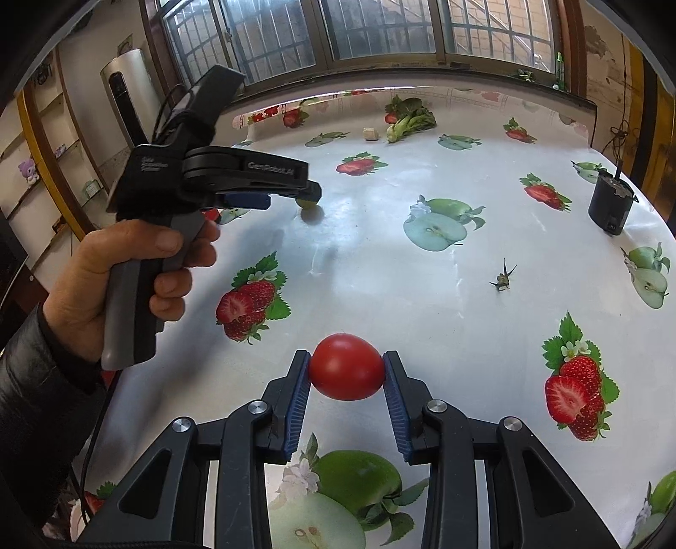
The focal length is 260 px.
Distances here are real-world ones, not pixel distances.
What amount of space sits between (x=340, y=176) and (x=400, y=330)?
24.5cm

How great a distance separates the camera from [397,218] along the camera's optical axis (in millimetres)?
247

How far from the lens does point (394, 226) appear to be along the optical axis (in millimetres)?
240

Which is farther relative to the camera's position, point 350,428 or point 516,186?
point 516,186

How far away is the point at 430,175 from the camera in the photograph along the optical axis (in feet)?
0.968

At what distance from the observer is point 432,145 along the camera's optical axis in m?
0.363

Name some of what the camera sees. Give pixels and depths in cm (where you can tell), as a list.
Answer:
- green fruit (308, 203)
- dry stem (503, 276): 17.9 cm
- red tomato (347, 366): 10.5 cm

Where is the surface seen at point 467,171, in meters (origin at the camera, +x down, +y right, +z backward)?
(-0.159, 0.164, -0.293)

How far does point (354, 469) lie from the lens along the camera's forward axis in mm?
118

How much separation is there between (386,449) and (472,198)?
260 mm

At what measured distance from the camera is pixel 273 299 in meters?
0.208

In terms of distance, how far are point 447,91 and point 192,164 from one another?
53.6 cm

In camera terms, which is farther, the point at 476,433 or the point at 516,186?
the point at 516,186

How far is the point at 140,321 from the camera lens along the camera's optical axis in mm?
122

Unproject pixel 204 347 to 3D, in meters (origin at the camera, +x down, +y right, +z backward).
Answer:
(0.047, -0.116, -0.189)

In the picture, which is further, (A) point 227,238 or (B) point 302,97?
(B) point 302,97

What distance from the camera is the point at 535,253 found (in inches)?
7.36

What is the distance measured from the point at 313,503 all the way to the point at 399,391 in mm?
90
